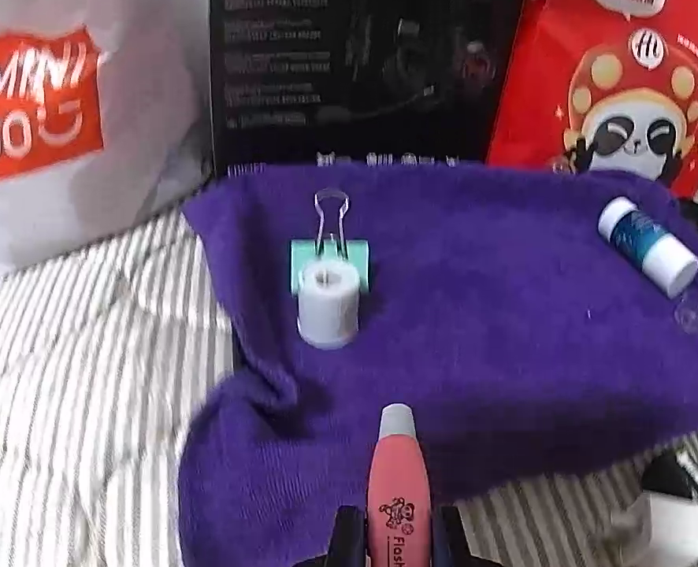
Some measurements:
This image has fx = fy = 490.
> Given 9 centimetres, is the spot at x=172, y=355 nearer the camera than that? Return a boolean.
False
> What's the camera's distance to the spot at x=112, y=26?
20.1 centimetres.
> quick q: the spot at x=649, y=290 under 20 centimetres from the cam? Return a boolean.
False
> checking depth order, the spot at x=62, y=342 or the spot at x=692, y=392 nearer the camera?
The spot at x=692, y=392.
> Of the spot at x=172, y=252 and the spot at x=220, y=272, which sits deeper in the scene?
The spot at x=172, y=252.
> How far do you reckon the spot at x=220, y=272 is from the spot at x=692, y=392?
22.7 centimetres.
